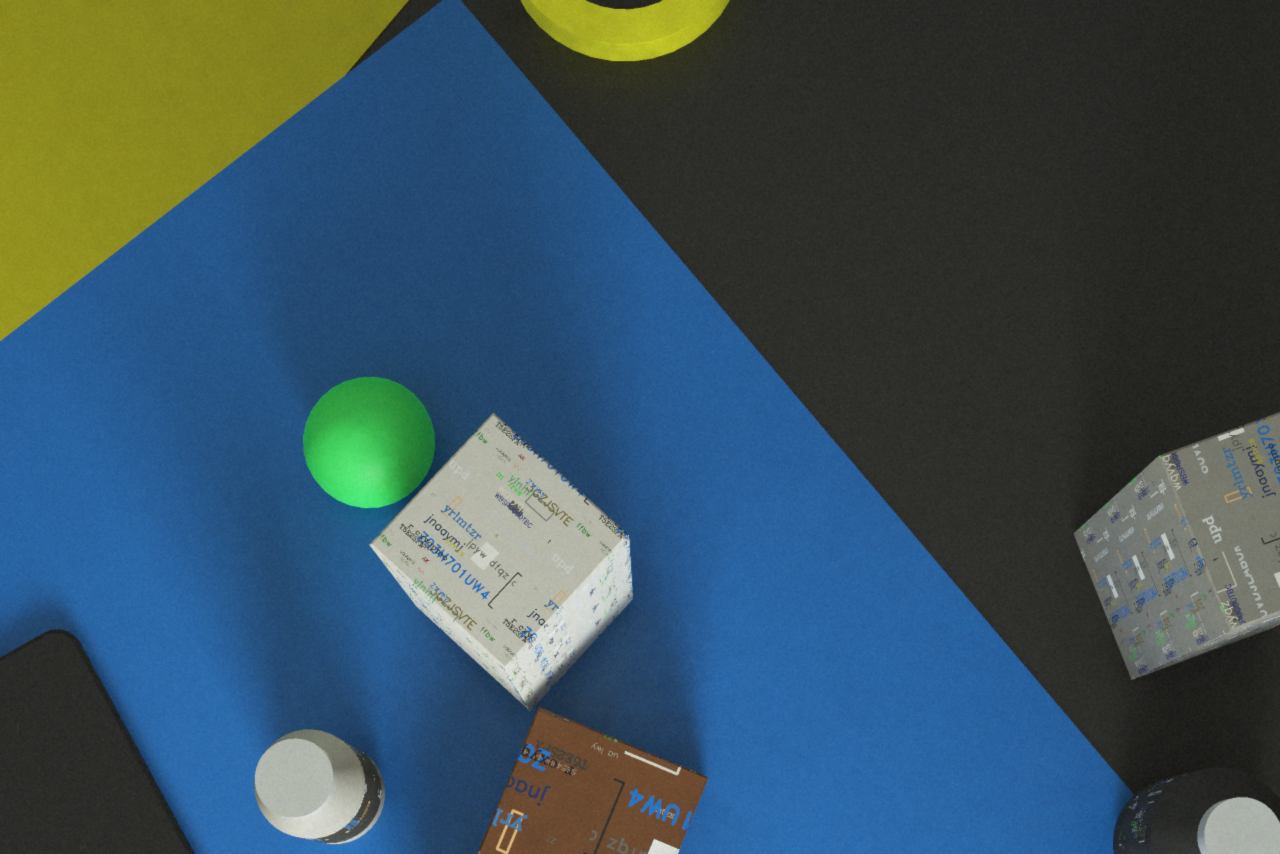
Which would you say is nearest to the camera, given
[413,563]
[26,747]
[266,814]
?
[413,563]

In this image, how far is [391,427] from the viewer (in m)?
1.082

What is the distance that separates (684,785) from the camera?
1.050 m

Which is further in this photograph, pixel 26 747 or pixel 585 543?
pixel 26 747

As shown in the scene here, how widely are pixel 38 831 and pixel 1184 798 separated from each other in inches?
18.95

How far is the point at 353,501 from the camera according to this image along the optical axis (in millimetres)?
1096

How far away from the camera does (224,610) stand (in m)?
1.122

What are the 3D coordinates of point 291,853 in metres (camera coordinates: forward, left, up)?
(1.102, 0.150, -0.184)

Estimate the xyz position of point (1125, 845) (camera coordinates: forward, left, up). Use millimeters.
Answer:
(1071, -203, -175)

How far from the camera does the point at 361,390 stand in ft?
3.574

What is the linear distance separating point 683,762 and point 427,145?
0.301 metres

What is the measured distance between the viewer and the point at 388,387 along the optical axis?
1.094 m

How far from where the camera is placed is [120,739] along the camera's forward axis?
1104 millimetres

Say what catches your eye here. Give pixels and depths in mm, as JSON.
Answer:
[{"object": "ball", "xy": [369, 442], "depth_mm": 1079}, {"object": "bottle", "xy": [318, 787], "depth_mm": 978}]

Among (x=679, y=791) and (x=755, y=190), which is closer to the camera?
(x=679, y=791)

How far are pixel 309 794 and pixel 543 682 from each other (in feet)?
0.429

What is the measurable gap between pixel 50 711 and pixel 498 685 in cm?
19.4

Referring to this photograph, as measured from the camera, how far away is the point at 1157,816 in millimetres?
1018
